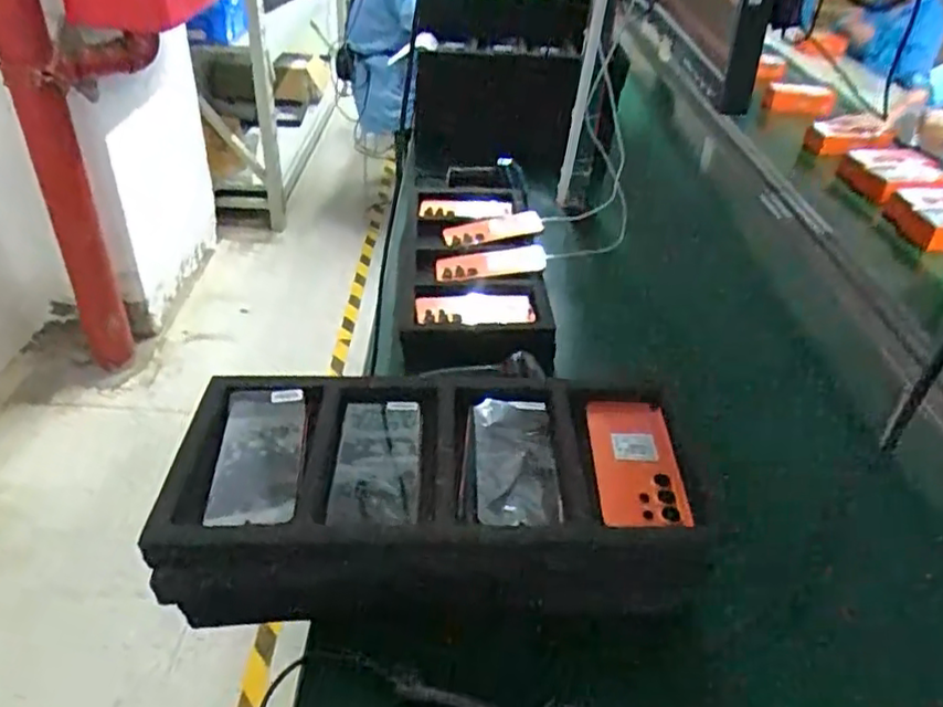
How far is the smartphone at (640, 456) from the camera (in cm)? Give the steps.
Opposite edges: (627, 401), (649, 527)
True size across the line of sight: about 12.1 cm
Apparent size = sqrt((649 - 627)^2 + (527 - 401)^2) = 128 px
Focal length: about 710 px
Distance = focal length * true size / apparent size = 710 * 12.1 / 128 = 67.1 cm
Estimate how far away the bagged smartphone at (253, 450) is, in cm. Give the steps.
Opposite edges: (269, 390), (246, 524)
True size across the line of sight: about 12.8 cm
Apparent size = sqrt((269 - 246)^2 + (524 - 390)^2) = 136 px
Distance = focal length * true size / apparent size = 710 * 12.8 / 136 = 66.8 cm
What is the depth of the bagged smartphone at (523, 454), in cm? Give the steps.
Opposite edges: (513, 401), (520, 526)
True size across the line of sight: about 11.9 cm
Apparent size = sqrt((520 - 513)^2 + (526 - 401)^2) = 125 px
Distance = focal length * true size / apparent size = 710 * 11.9 / 125 = 67.6 cm
